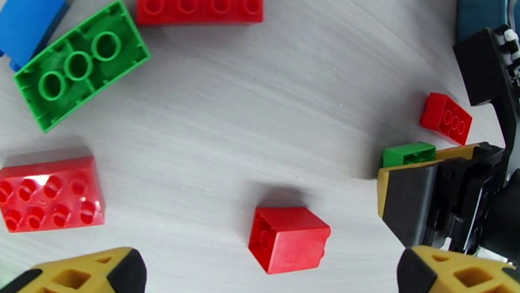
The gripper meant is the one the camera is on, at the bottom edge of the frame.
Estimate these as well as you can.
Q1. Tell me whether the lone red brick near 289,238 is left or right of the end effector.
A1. The lateral correction needed for the lone red brick near 289,238 is to the right.

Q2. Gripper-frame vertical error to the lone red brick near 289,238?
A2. The TCP, moving up or down in the gripper frame to center on the lone red brick near 289,238, needs to go 52 mm down.

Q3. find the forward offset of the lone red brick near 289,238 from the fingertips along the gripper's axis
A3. Moving straight along its axis, the tool tip reaches the level of the lone red brick near 289,238 after 63 mm.

